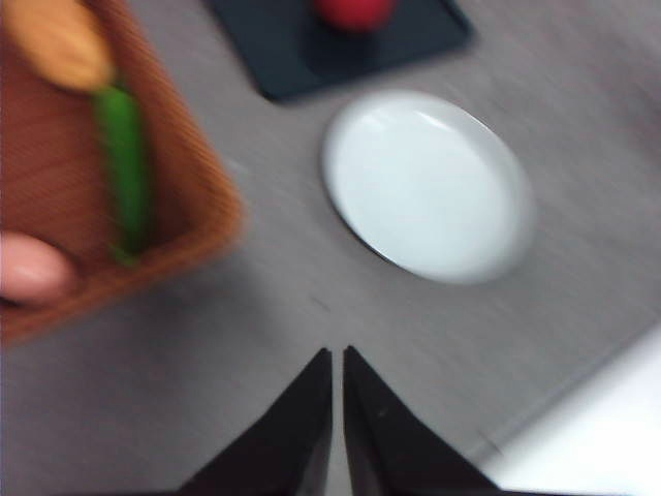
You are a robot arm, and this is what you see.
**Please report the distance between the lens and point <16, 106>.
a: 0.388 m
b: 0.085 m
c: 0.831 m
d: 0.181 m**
a: 0.388 m

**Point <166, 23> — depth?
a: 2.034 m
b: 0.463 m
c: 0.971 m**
b: 0.463 m

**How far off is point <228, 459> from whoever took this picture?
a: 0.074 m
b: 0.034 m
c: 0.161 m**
a: 0.074 m

